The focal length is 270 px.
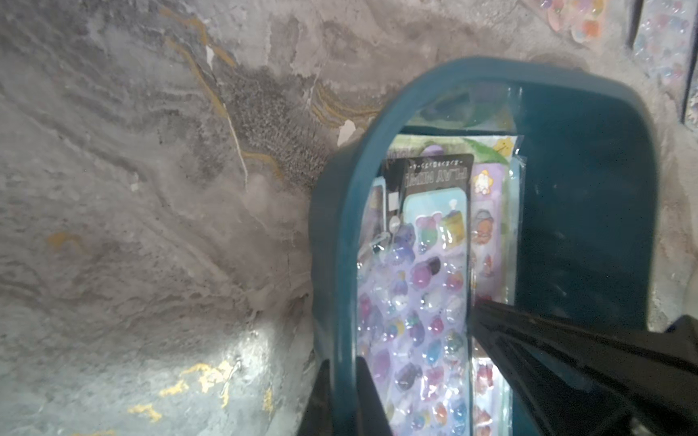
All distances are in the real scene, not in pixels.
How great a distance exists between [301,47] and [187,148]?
6.1 centimetres

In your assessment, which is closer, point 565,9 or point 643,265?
point 643,265

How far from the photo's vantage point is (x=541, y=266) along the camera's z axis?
0.561ft

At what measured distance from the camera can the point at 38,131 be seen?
8.5 cm

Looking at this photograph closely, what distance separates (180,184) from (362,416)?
96mm

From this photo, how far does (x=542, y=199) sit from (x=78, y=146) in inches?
8.75

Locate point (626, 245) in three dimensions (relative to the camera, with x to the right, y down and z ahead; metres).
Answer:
(0.140, 0.013, 0.140)

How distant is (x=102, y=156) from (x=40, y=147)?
0.052 feet

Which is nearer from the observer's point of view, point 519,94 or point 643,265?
point 519,94

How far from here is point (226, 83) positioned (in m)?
0.10

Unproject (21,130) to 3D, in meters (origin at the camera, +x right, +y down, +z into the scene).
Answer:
(-0.103, -0.026, 0.083)

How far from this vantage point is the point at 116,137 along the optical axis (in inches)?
3.66

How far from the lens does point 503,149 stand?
0.16 metres

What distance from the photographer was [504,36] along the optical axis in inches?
6.42

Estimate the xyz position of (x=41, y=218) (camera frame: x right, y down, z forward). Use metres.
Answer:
(-0.101, 0.000, 0.087)

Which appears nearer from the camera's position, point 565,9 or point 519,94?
point 519,94

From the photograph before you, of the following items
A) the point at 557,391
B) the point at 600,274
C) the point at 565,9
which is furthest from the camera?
the point at 565,9

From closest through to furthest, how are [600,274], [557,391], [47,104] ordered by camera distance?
[47,104]
[557,391]
[600,274]

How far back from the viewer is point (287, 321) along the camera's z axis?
12.7cm

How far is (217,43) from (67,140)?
0.06m

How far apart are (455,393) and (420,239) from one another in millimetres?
87

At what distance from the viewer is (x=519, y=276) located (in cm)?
18.0

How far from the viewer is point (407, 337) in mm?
139
